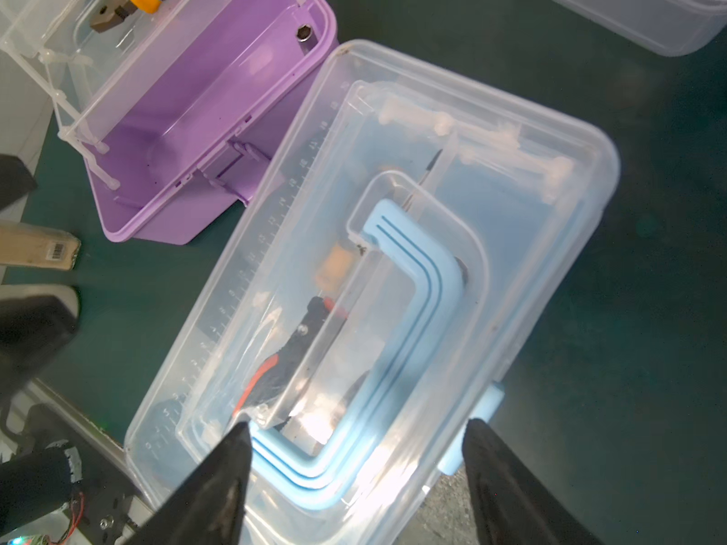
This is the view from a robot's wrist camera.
<question>Work out whether the point at (41,433) or the point at (455,111) is the more distant one.</question>
<answer>I'd go with the point at (41,433).</answer>
<question>closer one? the point at (282,200) / the point at (81,434)</question>
<answer>Looks like the point at (282,200).</answer>
<question>Say the depth of the point at (428,92).</question>
<answer>Estimated at 14.6 cm.</answer>
<question>Compute the norm of the vector from the point at (282,200) to the point at (428,92).</question>
<answer>Straight line: 9.0 cm.</answer>
<question>From the camera, how far is the point at (118,105)?</question>
<answer>The camera is 28.8 cm from the point at (118,105).</answer>
